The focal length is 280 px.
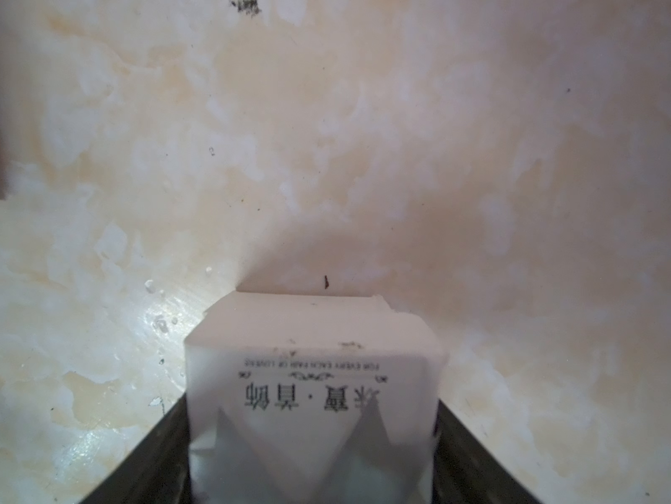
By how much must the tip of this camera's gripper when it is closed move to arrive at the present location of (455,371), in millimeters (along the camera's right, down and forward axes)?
(66, 6, 48)

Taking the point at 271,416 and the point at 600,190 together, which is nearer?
the point at 271,416

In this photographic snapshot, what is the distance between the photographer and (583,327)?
0.144 metres

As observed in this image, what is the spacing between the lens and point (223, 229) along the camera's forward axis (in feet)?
0.419

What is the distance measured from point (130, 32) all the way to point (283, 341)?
0.460 ft

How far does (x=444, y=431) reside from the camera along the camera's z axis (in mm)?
79

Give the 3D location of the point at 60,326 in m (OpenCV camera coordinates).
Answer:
(-0.139, 0.035, 0.130)

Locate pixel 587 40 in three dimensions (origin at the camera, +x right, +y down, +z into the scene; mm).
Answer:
(104, -82, 126)

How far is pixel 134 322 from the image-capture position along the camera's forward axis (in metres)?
0.132

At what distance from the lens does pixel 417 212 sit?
0.132 metres

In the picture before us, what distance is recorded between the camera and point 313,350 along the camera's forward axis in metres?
0.080

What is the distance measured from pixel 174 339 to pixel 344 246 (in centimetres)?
9.4

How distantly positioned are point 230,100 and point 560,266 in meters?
0.165

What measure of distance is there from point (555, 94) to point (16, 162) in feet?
0.807

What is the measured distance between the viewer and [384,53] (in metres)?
0.121

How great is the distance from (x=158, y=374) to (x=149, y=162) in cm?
9.8

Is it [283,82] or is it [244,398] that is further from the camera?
[283,82]

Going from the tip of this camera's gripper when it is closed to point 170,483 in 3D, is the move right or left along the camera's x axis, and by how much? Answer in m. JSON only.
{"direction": "left", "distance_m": 0.036}

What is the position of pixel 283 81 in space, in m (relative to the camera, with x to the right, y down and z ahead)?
(-0.023, -0.070, 0.120)

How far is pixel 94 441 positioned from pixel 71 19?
0.630ft

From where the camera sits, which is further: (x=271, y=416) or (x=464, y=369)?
(x=464, y=369)

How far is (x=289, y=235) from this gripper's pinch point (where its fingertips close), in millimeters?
66

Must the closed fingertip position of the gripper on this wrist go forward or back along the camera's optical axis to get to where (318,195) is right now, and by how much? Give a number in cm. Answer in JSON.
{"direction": "forward", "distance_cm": 3.2}

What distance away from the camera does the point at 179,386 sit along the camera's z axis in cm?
13.8

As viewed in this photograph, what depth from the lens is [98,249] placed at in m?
0.125
